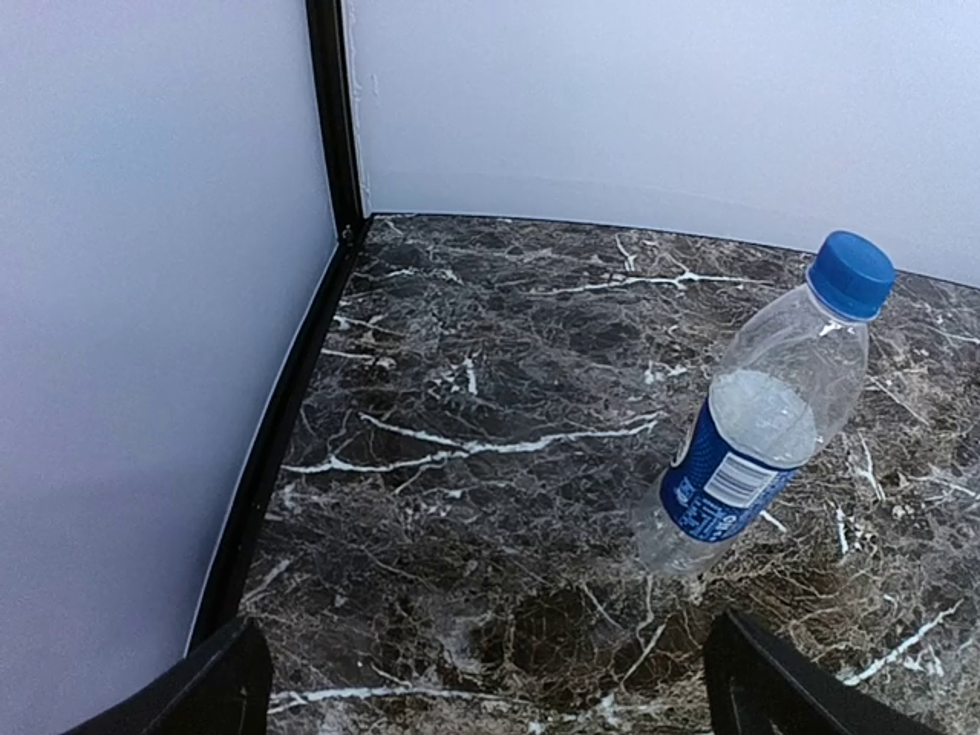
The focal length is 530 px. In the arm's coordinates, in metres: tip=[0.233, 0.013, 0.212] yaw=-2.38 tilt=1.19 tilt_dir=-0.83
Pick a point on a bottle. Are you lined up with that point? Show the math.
Bottle: at (784, 391)
Going straight down, the gripper lands at: (469, 729)
Offset right in the image: about 0.116 m
Offset up in the image: about 0.091 m
Image right, in the arm's axes = (cos(yaw), sin(yaw)) = (cos(-2.38), sin(-2.38)) = (-0.724, -0.690)
Image up, in the arm's axes = (-sin(yaw), cos(yaw)) = (0.690, -0.724)
Move = offset right * image right + offset up * image up = 0.116 * (-0.724, -0.690) + 0.091 * (0.690, -0.724) = (-0.021, -0.146) m
Target = tip + move = (0.233, 0.013) + (-0.021, -0.146) = (0.212, -0.133) m
Distance to move = sqrt((-0.021)^2 + (-0.146)^2) = 0.148 m
Lined up (within 0.02 m)? 0.148 >= 0.02, so no
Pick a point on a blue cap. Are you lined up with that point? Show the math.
Blue cap: at (852, 276)
Going straight down, the gripper lands at: (469, 729)
Offset right in the image: about 0.122 m
Offset up in the image: about 0.096 m
Image right, in the arm's axes = (cos(yaw), sin(yaw)) = (cos(-2.38), sin(-2.38)) = (-0.724, -0.690)
Image up, in the arm's axes = (-sin(yaw), cos(yaw)) = (0.690, -0.724)
Move = offset right * image right + offset up * image up = 0.122 * (-0.724, -0.690) + 0.096 * (0.690, -0.724) = (-0.022, -0.154) m
Target = tip + move = (0.233, 0.013) + (-0.022, -0.154) = (0.211, -0.141) m
Distance to move = sqrt((-0.022)^2 + (-0.154)^2) = 0.156 m
Lined up (within 0.02 m)? 0.156 >= 0.02, so no
